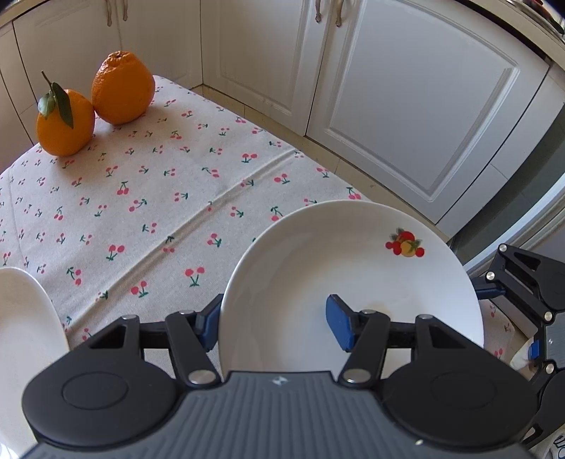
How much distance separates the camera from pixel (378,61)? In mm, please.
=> 570 mm
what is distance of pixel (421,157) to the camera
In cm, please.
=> 69.0 cm
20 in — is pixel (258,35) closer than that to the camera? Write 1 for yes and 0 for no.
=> 0
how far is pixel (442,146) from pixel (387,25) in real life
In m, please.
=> 0.371 m
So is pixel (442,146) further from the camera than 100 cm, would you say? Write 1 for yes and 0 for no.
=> 0
